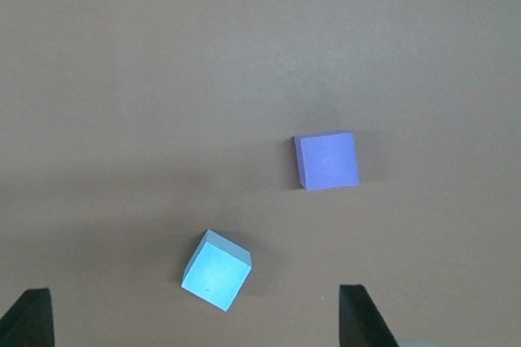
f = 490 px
Determine the axial distance between the fingertips and the stray light blue cube at x=218, y=269. Round it. Use a full sentence. Answer: Depth-wise, along the approach, the stray light blue cube at x=218, y=269 lies in front of the fingers by 15 inches.
